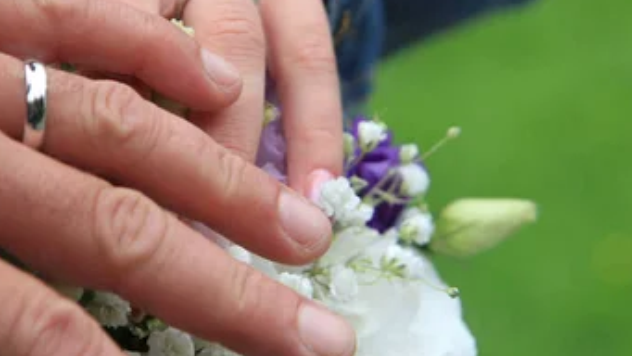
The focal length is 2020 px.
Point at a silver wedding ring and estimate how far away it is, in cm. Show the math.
Position in the image: (36, 104)
Opposite edges: (34, 149), (36, 62)
Size in the image = √((36 − 34)² + (149 − 62)²) = 87 px
Actual size ≈ 2.0 cm
Distance = focal length × actual size ÷ size in the image = 2020 × 2.0 ÷ 87 = 46.4 cm
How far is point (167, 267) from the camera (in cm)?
45.4
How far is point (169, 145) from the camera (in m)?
0.471
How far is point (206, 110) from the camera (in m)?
0.505
